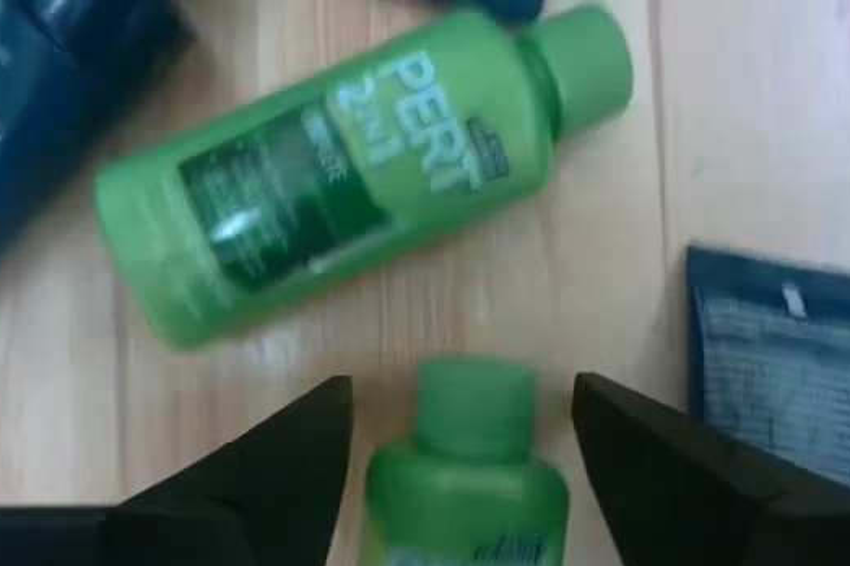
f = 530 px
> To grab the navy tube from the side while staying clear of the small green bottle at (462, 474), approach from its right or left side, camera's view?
right
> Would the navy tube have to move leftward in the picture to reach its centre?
yes
